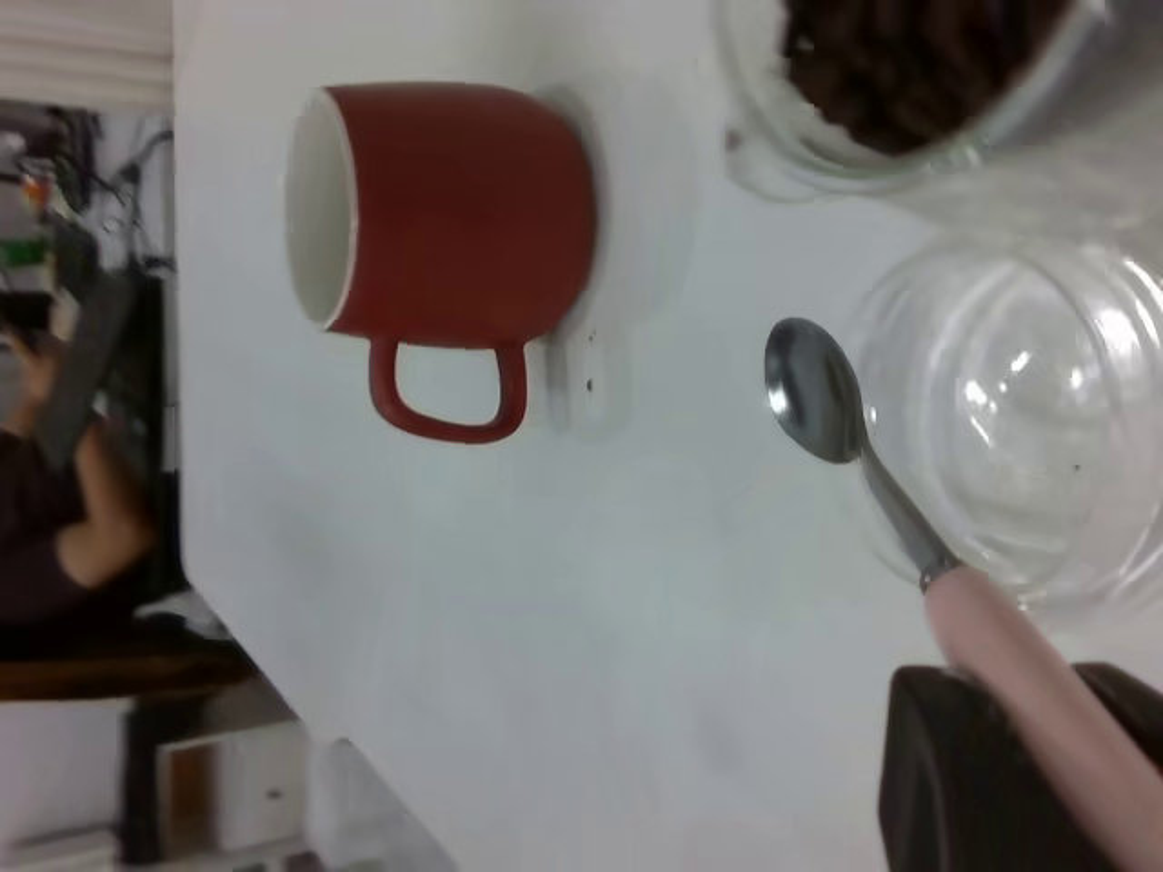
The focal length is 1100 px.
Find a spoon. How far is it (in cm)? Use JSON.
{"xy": [1100, 772], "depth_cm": 11.2}
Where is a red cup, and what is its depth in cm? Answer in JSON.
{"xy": [442, 209], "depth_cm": 34.6}
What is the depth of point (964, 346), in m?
0.254
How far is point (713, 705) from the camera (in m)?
0.346
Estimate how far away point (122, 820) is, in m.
3.249
